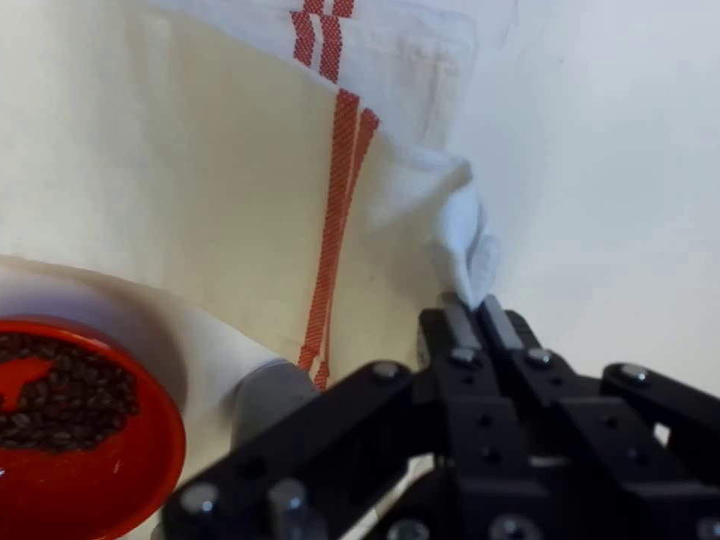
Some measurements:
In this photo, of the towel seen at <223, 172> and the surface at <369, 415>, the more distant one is the towel seen at <223, 172>.
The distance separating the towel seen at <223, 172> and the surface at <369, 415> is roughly 8.4 inches.
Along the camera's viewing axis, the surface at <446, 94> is 12.0 inches out.
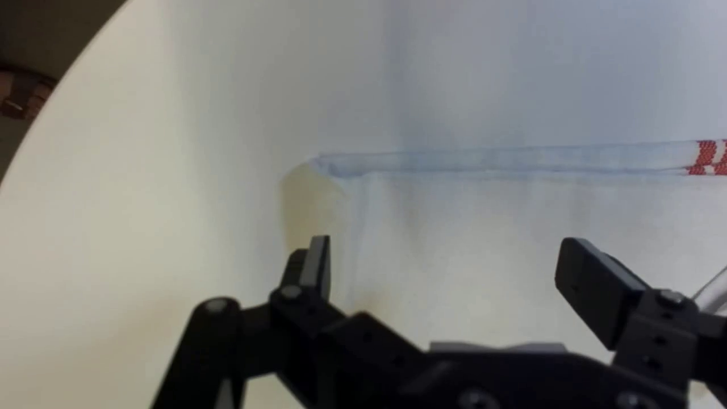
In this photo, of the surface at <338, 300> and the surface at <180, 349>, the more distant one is the surface at <338, 300>.
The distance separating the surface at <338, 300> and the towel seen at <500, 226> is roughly 4.3 inches.
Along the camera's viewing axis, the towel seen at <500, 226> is 9.7 inches out.
